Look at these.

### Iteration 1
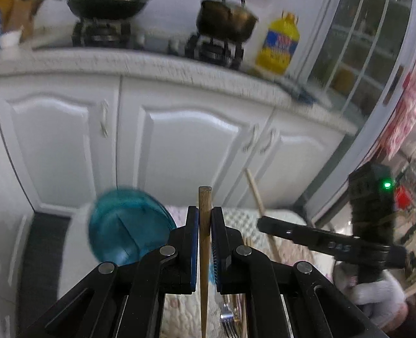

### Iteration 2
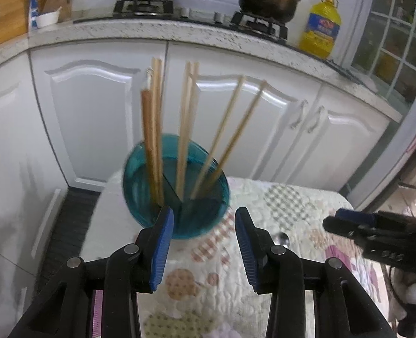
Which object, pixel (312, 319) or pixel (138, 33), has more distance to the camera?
Pixel (138, 33).

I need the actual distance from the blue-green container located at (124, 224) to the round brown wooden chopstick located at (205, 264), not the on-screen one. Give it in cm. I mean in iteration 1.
19.2 cm.

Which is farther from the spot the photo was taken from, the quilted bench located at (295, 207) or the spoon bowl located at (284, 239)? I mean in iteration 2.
The quilted bench.

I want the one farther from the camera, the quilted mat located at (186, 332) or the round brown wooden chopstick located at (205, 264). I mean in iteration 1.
The quilted mat.

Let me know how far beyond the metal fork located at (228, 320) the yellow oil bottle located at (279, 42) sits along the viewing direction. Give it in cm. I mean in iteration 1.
49.4 cm.

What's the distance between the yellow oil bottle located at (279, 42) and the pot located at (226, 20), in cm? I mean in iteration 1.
40.0 cm.

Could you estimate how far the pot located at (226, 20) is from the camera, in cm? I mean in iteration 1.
51.2 cm.

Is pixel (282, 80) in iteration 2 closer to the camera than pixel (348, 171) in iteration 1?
Yes.

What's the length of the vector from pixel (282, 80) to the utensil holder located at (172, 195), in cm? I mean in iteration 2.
42.4 cm.

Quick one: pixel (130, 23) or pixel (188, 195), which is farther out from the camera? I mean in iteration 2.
Pixel (130, 23).

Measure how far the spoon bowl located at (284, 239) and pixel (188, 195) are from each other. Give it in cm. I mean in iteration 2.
18.6 cm.

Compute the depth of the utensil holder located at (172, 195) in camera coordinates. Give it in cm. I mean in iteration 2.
25.2 cm.

